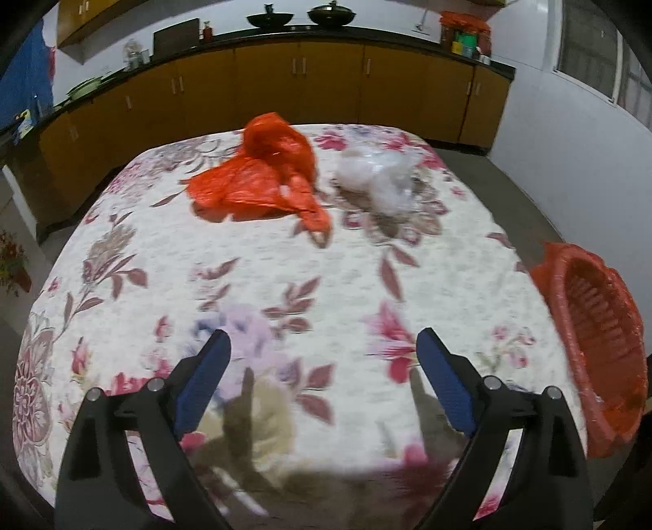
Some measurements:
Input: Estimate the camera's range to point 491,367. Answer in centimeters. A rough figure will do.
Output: 13 centimeters
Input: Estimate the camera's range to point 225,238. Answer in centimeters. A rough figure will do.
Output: 20 centimeters
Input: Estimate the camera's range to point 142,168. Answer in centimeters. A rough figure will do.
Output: 30 centimeters
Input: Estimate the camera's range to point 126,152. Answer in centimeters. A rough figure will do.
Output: 125 centimeters
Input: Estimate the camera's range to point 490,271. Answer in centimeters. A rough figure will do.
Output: 18 centimeters
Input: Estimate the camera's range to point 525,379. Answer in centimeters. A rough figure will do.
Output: 12 centimeters
